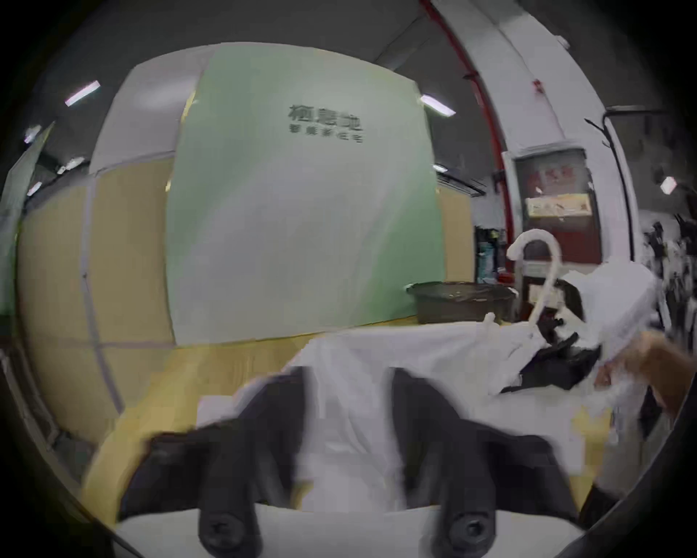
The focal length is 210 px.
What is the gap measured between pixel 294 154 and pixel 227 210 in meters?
0.304

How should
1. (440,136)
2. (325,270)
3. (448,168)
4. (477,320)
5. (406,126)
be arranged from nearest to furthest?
(477,320) < (325,270) < (406,126) < (440,136) < (448,168)

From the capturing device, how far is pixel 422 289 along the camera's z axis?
757mm

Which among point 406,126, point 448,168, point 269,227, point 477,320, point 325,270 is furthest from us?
point 448,168

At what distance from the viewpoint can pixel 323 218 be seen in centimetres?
68.6

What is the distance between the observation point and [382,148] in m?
0.771

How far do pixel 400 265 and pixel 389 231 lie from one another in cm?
14.1

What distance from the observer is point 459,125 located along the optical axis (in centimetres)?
374.3

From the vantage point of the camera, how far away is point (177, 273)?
1.625 feet

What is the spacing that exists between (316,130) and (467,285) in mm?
863

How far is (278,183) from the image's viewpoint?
0.614 meters

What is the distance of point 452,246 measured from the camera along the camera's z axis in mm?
1010

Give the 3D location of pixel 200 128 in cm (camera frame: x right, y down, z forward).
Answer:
(-52.3, -53.4, 46.9)

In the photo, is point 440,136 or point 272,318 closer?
point 272,318

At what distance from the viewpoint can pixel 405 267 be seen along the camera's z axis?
83.7 centimetres

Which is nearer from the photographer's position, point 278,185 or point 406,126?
point 278,185

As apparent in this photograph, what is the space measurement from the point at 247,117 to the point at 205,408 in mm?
875

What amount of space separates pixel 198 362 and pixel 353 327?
21.01 inches

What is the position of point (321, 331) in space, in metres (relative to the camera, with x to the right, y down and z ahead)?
(-0.095, 0.180, 0.706)

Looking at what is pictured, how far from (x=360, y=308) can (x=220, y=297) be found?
0.488m

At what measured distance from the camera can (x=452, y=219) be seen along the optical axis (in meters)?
1.000

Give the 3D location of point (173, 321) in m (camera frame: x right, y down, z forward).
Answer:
(-0.556, 0.132, 0.494)

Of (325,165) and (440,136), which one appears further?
(440,136)
